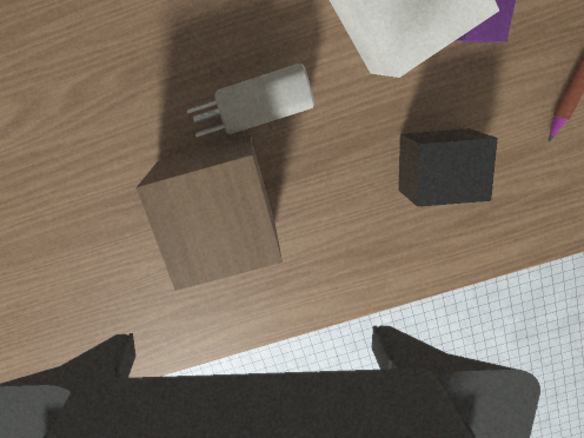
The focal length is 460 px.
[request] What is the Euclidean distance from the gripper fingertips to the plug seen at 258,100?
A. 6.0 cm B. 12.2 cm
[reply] B
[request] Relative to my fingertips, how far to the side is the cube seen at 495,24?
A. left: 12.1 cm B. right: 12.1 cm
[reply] B
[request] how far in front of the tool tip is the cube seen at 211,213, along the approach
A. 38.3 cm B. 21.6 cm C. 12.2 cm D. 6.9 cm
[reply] D
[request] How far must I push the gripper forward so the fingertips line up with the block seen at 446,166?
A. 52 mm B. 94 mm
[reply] B
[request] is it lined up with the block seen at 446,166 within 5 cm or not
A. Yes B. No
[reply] B
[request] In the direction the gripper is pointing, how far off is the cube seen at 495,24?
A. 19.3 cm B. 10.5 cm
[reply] B
